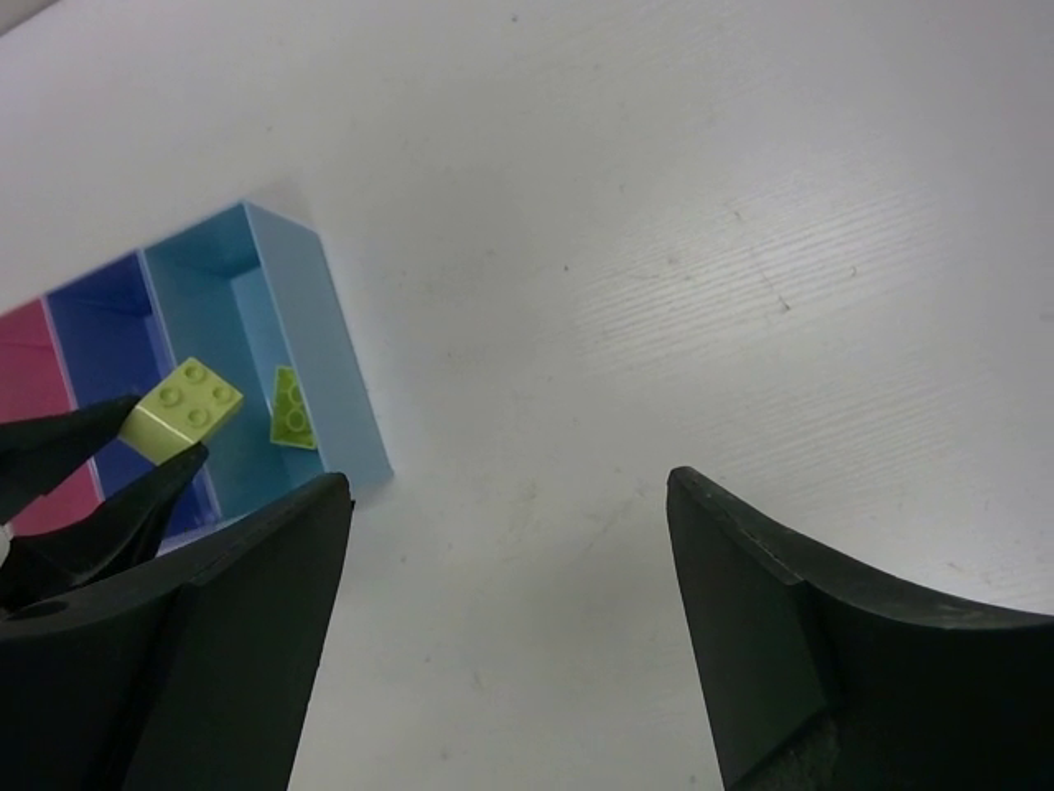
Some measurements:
<question>The yellow-green brick at column 188, row 407 length? I need it in millimeters. Return JSON.</question>
<answer>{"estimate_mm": 49}</answer>
<question>How wide should I open the fingers to get around the yellow-green brick at column 188, row 407? I need it in millimeters. Return JSON.</question>
<answer>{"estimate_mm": 33}</answer>
<question>How far does the green brick at column 290, row 424 lie from the point of view of this shot? I need it in millimeters. Return JSON.</question>
<answer>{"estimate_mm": 392}</answer>
